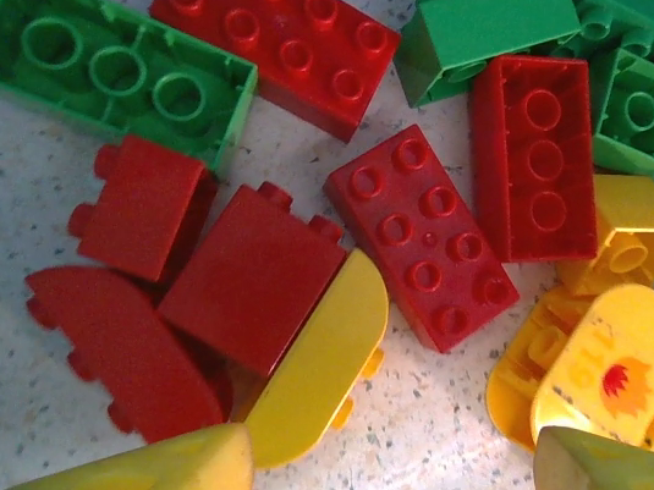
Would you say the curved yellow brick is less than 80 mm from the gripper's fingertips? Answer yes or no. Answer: Yes.
